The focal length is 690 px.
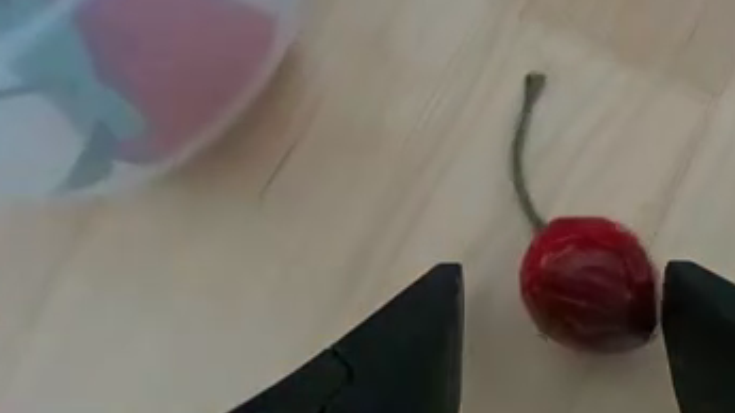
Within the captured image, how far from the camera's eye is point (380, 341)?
3.14 inches

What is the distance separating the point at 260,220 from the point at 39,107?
0.131 ft

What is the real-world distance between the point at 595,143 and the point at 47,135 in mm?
94

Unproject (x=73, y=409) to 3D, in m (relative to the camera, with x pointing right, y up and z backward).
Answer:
(-0.050, -0.035, -0.131)

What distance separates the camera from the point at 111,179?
12.6cm

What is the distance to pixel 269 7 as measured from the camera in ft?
0.389

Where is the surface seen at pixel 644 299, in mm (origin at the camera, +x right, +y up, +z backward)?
(42, -14, -101)

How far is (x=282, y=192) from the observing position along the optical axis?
131 millimetres

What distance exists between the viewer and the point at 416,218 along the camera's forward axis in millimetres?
125

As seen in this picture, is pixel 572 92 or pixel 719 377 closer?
pixel 719 377

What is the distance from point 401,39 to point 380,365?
0.077 meters

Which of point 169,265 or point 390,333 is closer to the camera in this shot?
point 390,333

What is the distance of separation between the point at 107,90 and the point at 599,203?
85 mm

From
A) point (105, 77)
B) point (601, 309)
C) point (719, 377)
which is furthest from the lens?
point (105, 77)

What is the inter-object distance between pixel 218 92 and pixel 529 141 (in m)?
0.055

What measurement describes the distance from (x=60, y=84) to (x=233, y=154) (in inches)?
1.18

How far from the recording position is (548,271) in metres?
0.103

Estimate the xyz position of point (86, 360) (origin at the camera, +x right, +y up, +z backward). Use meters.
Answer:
(-0.049, -0.027, -0.133)

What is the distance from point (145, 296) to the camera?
0.133 m

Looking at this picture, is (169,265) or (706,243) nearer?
(706,243)

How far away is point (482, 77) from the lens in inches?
5.01

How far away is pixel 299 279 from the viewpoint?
4.99 inches

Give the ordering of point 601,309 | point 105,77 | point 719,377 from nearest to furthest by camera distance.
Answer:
point 719,377
point 601,309
point 105,77
